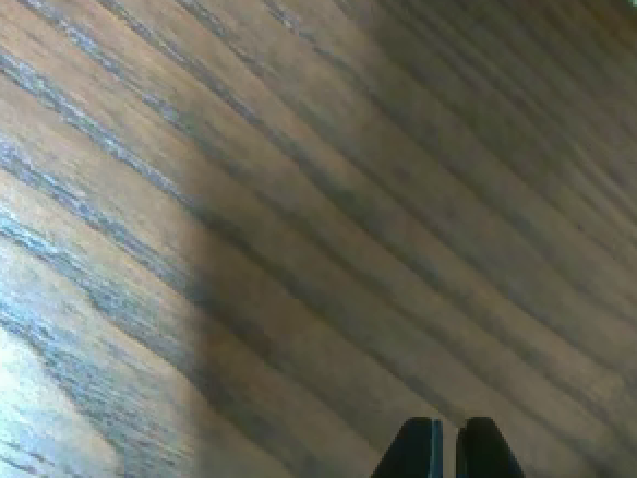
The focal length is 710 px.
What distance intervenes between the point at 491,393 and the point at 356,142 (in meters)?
0.064

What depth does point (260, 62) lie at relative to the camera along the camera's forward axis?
13.7 centimetres

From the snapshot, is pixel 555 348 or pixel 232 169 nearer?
pixel 232 169

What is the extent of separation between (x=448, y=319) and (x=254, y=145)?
5.5 cm

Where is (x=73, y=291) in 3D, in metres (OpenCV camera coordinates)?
(-0.042, 0.009, 0.134)

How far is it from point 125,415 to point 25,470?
0.018m

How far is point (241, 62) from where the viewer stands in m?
0.136

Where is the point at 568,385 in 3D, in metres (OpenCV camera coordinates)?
(0.059, 0.035, 0.161)

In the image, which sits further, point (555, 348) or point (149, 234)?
point (555, 348)

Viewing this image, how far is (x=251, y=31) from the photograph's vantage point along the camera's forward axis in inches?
5.35

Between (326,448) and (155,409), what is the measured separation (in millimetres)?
34

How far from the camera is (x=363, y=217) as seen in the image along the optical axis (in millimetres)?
145

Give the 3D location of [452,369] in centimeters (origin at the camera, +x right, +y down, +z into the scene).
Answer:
(2.9, 2.8, 15.3)

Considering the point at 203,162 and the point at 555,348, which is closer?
the point at 203,162

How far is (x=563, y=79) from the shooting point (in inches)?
5.98

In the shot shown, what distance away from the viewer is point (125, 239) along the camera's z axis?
0.443ft

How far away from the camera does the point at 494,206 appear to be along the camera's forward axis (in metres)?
0.151

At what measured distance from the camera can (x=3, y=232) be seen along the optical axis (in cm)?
13.0

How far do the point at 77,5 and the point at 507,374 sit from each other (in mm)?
113

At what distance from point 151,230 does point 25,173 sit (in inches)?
0.88

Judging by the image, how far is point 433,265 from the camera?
0.149 m
